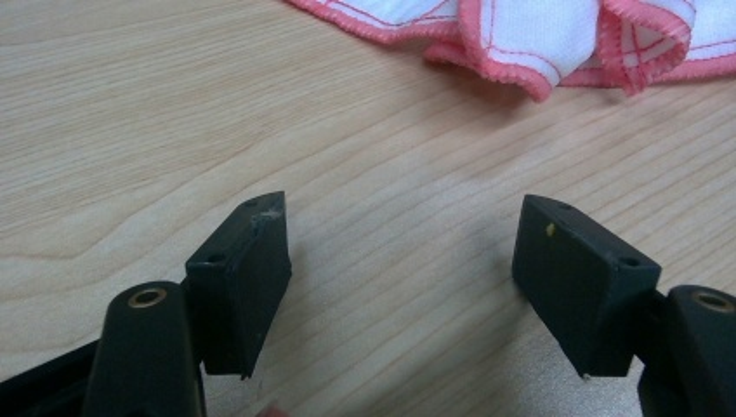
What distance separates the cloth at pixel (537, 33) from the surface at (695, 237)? 0.076 metres
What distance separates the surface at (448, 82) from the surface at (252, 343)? 0.112 metres
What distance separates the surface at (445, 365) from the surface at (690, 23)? 0.120 metres
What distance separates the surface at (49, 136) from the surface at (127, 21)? 0.061 metres
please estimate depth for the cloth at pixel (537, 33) 0.110 metres
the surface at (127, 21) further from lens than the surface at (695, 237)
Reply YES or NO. YES
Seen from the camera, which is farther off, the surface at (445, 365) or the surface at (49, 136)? the surface at (49, 136)
